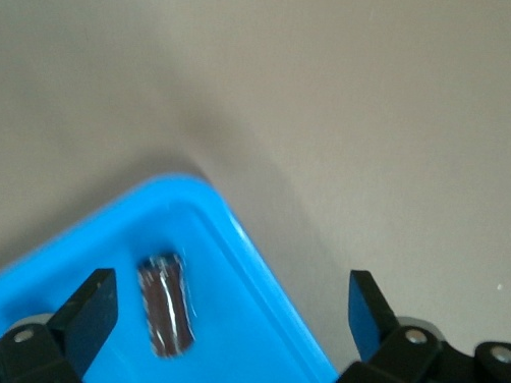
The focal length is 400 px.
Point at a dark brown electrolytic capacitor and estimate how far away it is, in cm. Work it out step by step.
Pixel: (166, 304)
Edge pixels: (157, 254), (174, 357)
Size in the image = √((174 - 157)² + (357 - 254)²) = 104 px
Physical size ≈ 6.4 cm
Distance from the camera = focal length × physical size / size in the image = 400 × 6.4 / 104 = 24.6 cm
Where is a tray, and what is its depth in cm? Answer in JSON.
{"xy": [269, 287], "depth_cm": 25.1}
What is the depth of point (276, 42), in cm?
27.0
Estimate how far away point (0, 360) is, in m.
0.096
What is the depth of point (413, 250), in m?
0.296
